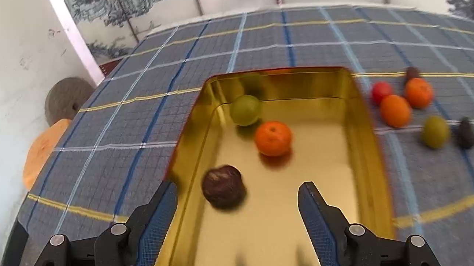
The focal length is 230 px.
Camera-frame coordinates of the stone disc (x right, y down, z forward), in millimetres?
(-1191, -143, 1261)
